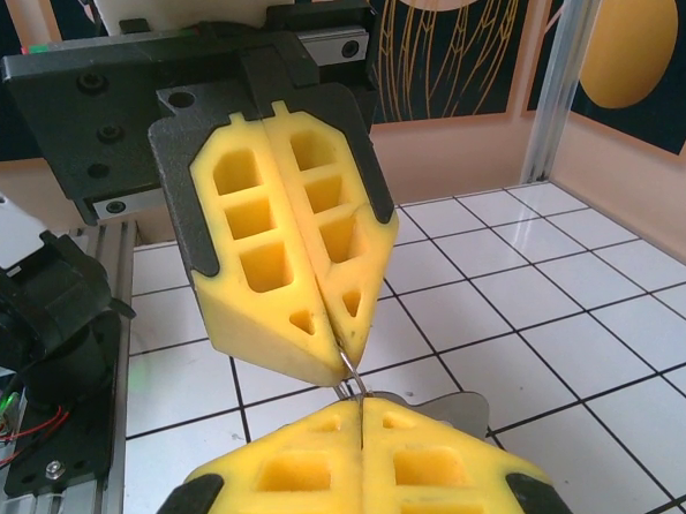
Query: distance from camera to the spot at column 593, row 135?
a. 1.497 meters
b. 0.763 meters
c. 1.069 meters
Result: b
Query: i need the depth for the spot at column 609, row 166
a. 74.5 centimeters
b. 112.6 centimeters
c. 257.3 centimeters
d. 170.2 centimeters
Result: a
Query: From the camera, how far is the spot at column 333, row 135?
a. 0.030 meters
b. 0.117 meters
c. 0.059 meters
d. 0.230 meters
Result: b
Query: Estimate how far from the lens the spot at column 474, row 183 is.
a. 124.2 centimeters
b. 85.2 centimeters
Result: b
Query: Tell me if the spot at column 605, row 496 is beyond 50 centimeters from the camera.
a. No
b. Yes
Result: a
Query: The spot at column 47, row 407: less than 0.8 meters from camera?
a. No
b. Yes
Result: b
